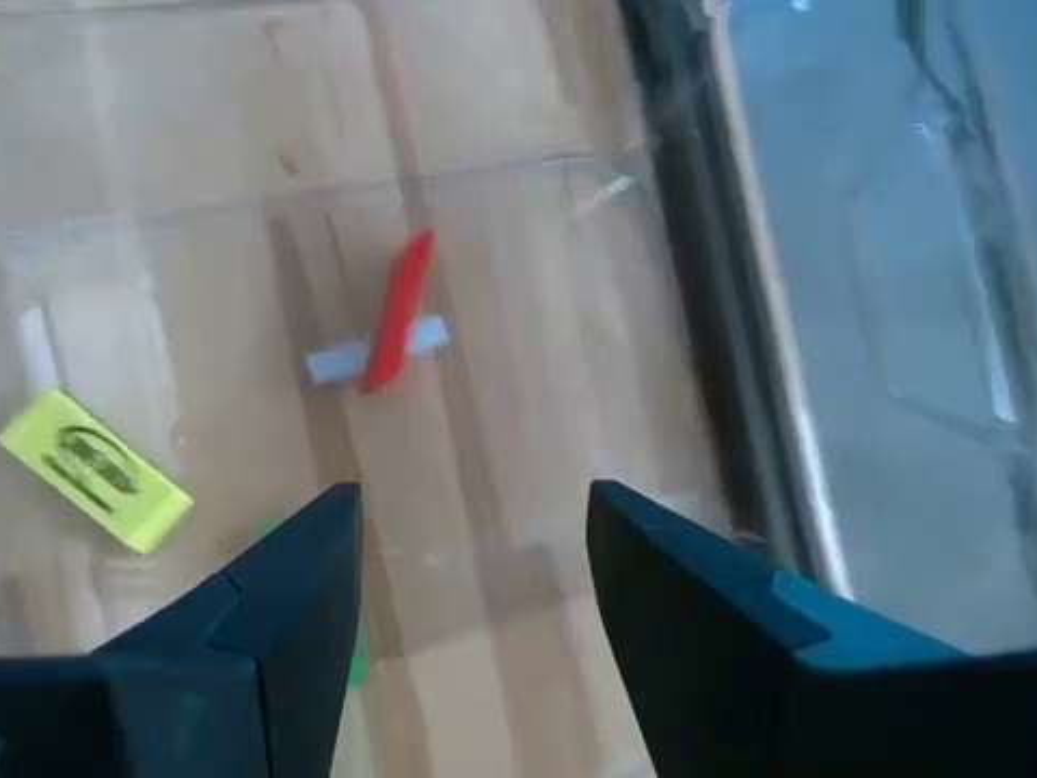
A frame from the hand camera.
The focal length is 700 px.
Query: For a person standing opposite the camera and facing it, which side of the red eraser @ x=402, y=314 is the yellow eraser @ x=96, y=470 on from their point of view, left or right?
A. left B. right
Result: B
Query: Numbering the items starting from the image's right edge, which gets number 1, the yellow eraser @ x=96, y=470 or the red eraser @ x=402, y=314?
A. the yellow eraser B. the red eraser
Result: B
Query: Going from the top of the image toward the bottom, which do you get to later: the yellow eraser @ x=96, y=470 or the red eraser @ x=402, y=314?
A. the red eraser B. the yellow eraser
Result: B
